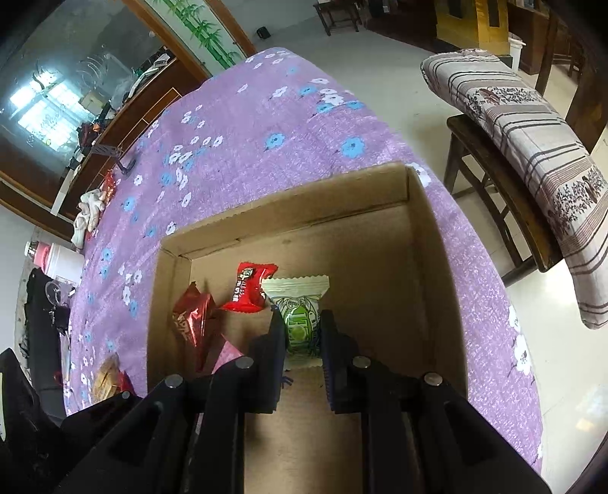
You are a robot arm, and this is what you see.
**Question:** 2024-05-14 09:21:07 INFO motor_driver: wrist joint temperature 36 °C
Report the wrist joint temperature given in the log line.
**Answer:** 36 °C

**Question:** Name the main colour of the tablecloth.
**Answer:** Purple.

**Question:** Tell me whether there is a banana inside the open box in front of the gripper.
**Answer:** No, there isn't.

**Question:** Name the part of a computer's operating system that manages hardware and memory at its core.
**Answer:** The kernel.

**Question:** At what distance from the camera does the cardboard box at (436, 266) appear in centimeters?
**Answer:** 9.6cm

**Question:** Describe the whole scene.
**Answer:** A black gripper reaches into an open cardboard box holding several wrapped items that look like sweets. The box sits on a table with a flowered cloth, in a room with a pale floor. A wooden seat with a striped, patterned cloth or cushion is off to the right.

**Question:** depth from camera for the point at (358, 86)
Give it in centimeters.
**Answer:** 125.5cm

